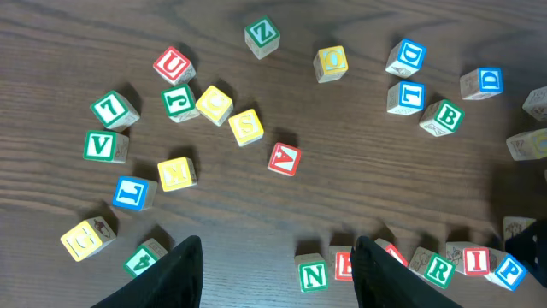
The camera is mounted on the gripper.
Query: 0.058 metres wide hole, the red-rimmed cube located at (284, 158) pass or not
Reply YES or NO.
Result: YES
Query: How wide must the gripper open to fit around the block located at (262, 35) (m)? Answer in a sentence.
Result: In reality, the block located at (262, 35) is 0.036 metres wide.
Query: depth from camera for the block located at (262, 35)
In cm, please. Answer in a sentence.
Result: The block located at (262, 35) is at a depth of 30.9 centimetres.
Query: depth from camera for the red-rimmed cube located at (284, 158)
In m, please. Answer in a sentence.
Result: The z-distance from the camera to the red-rimmed cube located at (284, 158) is 0.298 metres.
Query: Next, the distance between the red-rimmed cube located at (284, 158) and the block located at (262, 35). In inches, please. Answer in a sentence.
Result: The block located at (262, 35) lies at a distance from the red-rimmed cube located at (284, 158) of about 5.5 inches.
